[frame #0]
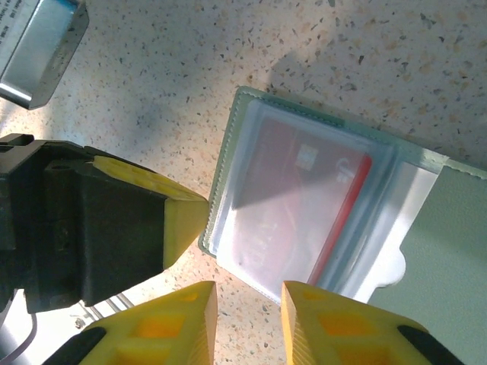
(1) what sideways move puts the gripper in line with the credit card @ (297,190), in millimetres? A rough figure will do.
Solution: It comes to 23 millimeters right.
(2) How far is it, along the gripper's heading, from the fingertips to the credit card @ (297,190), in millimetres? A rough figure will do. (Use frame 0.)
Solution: I'd say 58 millimeters.
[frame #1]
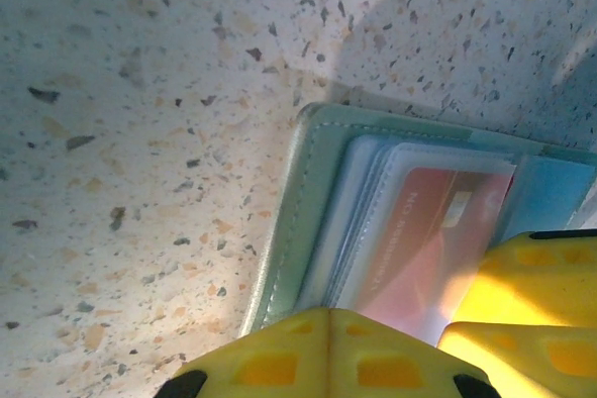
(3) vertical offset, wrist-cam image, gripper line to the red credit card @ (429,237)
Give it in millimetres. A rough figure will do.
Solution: Looks like 14 millimeters up.
